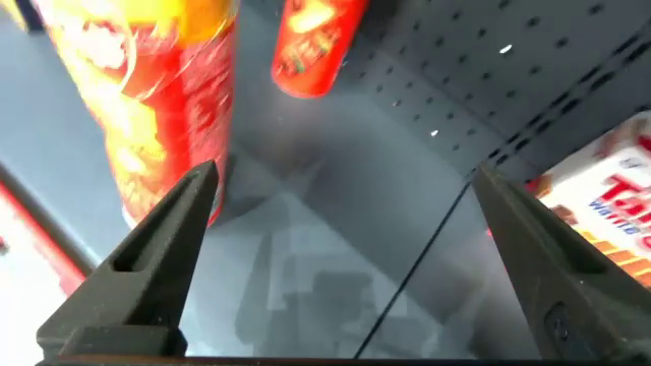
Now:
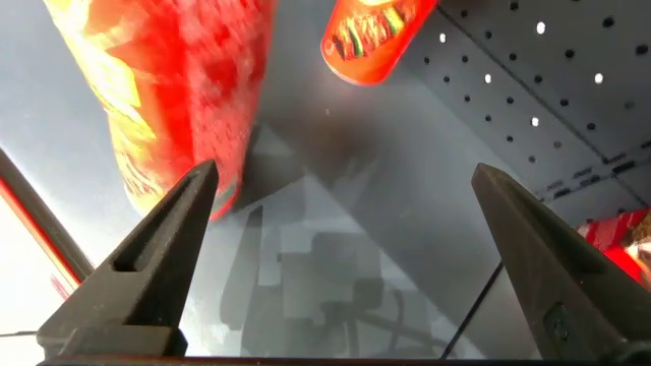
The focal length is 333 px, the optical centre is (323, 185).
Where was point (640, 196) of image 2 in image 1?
[537, 166]
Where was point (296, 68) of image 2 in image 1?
[250, 88]
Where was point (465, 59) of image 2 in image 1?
[390, 70]
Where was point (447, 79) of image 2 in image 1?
[379, 89]
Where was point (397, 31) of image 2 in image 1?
[328, 50]
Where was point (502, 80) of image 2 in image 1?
[420, 84]
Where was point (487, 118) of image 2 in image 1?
[416, 117]
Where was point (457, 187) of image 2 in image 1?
[395, 176]
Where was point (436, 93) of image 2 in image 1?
[372, 100]
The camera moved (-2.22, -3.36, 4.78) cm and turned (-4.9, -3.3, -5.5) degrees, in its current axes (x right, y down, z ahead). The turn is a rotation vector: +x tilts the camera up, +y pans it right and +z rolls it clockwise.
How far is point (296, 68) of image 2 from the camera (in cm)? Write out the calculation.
In image 1: (250, 88)
Lens distortion: small
With the camera's turn undone = (250, 88) rotated by (4.9, 3.3, 5.5) degrees = (279, 52)
Disparity in x = 279 - 296 = -17 px
Pixels from centre = 279 - 323 = -44 px
Depth = (focal length × move right - pixels from centre × move ahead) / disparity = (333 × (-2.22) - (-44) × 4.78) / (-17) = (-739.26 - (-210.32)) / (-17) = -528.94 / (-17) = 31.1 cm
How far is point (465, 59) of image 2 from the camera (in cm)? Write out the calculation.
In image 1: (390, 70)
Lens distortion: small
With the camera's turn undone = (390, 70) rotated by (4.9, 3.3, 5.5) degrees = (426, 43)
Disparity in x = 426 - 465 = -39 px
Pixels from centre = 426 - 323 = 103 px
Depth = (focal length × move right - pixels from centre × move ahead) / disparity = (333 × (-2.22) - 103 × 4.78) / (-39) = (-739.26 - 492.34) / (-39) = -1231.6 / (-39) = 31.6 cm
